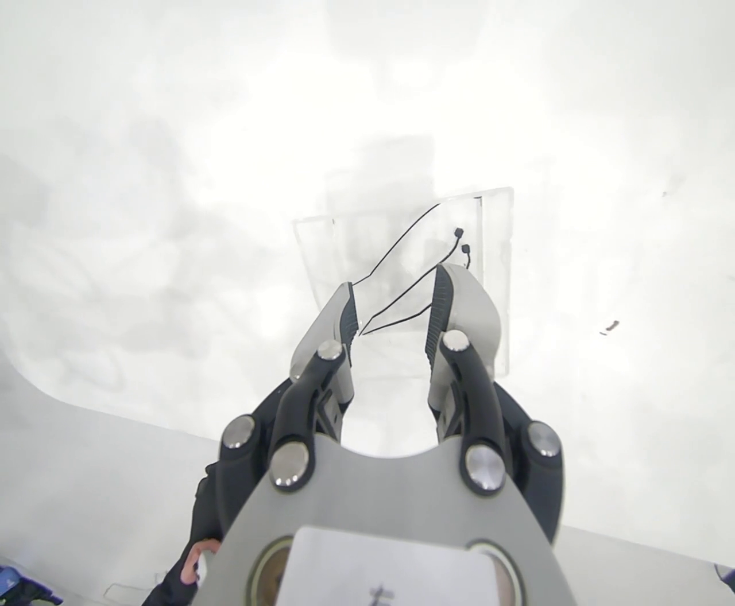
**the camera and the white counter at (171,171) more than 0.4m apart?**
no

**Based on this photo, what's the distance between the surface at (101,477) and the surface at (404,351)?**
Around 2.574m, point to point.

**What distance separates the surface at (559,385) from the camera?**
Somewhere near 0.179m.

